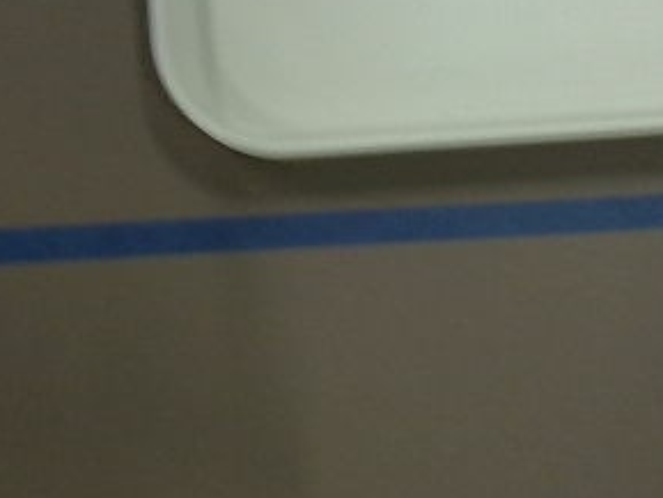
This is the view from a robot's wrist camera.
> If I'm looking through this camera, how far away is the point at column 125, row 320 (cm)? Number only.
29.6
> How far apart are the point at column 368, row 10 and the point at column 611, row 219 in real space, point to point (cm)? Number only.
9.2
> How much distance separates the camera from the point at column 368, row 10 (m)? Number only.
0.316
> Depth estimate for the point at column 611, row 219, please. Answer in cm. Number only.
30.1
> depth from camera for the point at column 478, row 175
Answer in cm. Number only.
30.4
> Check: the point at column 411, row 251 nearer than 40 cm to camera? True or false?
True.
